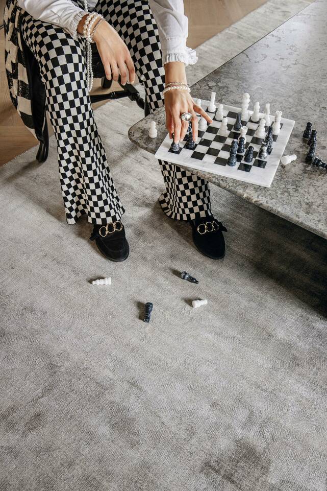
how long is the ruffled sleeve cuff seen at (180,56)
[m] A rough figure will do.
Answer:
0.1 m
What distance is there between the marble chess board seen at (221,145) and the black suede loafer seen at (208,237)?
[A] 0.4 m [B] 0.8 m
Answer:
A
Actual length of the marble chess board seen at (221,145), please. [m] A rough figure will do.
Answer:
0.4 m
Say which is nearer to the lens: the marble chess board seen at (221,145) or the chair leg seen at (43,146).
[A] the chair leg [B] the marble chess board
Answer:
B
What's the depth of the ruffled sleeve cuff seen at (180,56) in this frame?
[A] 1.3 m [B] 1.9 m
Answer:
B
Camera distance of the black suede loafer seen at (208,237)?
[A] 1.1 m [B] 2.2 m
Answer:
B
